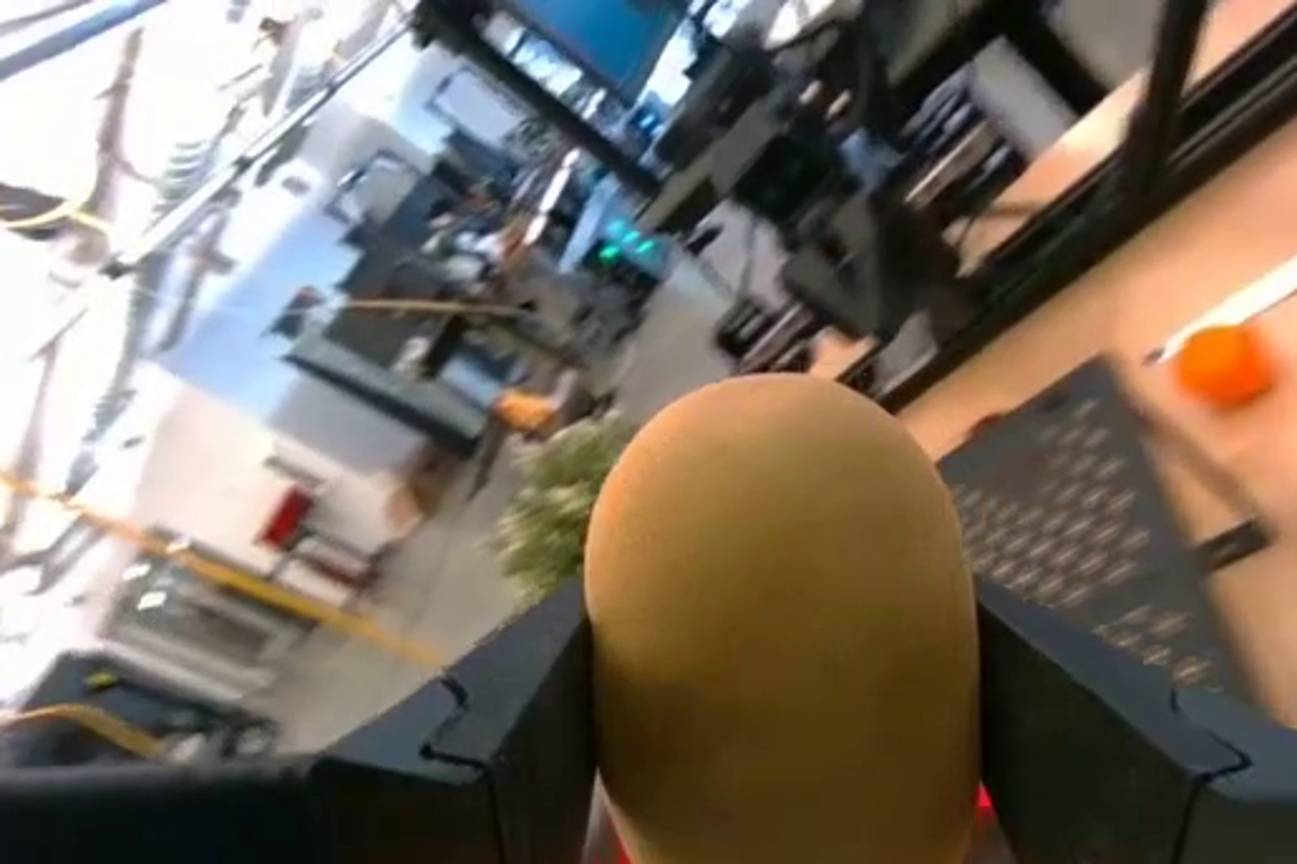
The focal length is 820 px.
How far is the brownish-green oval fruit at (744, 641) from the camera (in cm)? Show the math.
Actual size ≈ 4.2 cm
Edge pixels: (595, 641), (975, 641)
Apparent size = 975 - 595 = 380 px
Distance = focal length * actual size / apparent size = 820 * 4.2 / 380 = 9.1 cm
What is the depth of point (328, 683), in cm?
509.5
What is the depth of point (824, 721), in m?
0.08
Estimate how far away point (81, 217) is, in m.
4.46
